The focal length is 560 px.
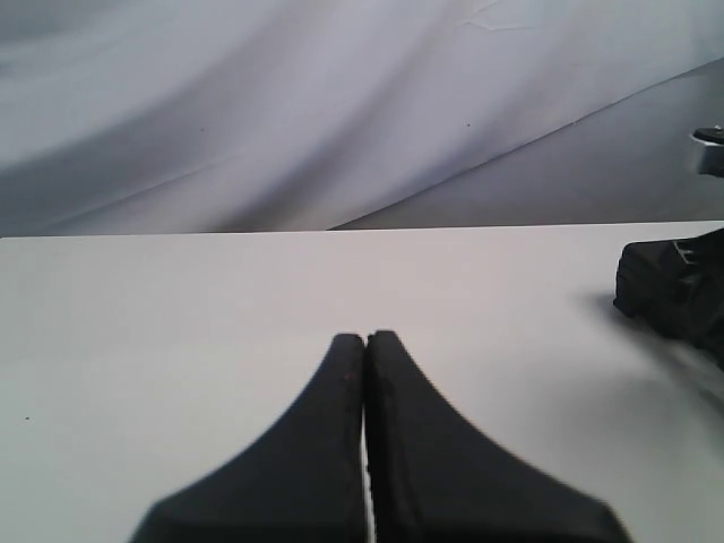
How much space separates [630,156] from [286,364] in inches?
28.26

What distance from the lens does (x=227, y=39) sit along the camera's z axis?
0.827 meters

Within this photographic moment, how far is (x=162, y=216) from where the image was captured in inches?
36.94

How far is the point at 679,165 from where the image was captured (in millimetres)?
920

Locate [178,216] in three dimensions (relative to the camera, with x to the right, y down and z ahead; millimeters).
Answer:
(-306, -50, 939)

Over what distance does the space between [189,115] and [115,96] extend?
0.111 metres

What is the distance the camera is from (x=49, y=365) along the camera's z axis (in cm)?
47.0

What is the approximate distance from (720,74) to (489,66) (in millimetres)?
357

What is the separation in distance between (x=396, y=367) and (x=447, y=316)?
431mm

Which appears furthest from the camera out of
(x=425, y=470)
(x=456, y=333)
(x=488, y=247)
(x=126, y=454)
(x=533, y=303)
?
(x=488, y=247)

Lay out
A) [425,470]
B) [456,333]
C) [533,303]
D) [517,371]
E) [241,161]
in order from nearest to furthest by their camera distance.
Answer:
[425,470], [517,371], [456,333], [533,303], [241,161]

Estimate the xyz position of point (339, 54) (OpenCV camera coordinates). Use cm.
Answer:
(-3.0, -28.8, 84.0)

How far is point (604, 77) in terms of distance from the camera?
864 mm

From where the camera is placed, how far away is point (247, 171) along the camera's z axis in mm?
908

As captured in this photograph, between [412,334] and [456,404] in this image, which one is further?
[412,334]

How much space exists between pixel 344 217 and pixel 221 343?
0.485 meters

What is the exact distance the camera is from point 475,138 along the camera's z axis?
0.897m

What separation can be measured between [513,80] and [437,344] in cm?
53.8

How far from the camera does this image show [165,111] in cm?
86.5

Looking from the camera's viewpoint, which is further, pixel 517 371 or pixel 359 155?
pixel 359 155

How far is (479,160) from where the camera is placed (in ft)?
2.988

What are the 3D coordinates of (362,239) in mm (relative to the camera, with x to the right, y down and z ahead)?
(3, -9, 681)

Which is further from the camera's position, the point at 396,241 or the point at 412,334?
the point at 396,241
